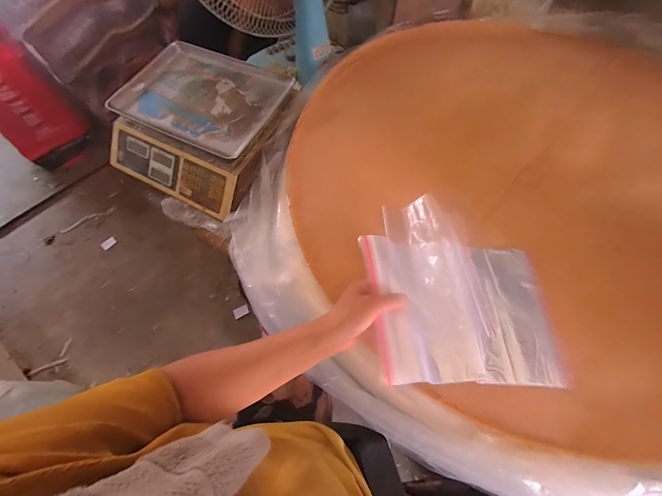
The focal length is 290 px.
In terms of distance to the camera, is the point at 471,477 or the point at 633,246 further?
the point at 633,246

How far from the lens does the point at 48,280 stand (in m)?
1.070

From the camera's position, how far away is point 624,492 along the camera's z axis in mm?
325

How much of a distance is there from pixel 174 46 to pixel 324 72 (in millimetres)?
350

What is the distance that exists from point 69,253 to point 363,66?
4.064 feet

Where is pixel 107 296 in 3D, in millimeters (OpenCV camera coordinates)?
(-779, 168, 1026)

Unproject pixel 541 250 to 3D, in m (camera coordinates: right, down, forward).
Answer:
(0.334, 0.004, 0.467)

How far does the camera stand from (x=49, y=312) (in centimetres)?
102.1

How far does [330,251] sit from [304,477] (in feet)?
0.936

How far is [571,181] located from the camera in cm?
52.4

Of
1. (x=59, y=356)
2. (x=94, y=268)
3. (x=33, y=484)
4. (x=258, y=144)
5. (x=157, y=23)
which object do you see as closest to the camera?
(x=33, y=484)

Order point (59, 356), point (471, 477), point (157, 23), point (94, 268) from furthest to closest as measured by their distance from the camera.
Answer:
point (157, 23) > point (94, 268) > point (59, 356) > point (471, 477)

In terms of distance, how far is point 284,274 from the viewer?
1.593 ft

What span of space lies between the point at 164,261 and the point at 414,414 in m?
0.995

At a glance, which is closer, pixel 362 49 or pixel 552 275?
pixel 552 275

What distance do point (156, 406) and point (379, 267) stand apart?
0.967 feet

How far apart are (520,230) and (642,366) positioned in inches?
8.83

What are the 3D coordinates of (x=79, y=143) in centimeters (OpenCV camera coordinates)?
(-109.6, -45.5, 128.0)

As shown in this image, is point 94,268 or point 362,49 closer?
point 362,49

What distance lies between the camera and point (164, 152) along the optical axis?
2.010 feet

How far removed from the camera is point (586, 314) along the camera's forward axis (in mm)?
405

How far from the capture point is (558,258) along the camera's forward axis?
45.7 centimetres

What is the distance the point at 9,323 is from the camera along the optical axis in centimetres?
100.0
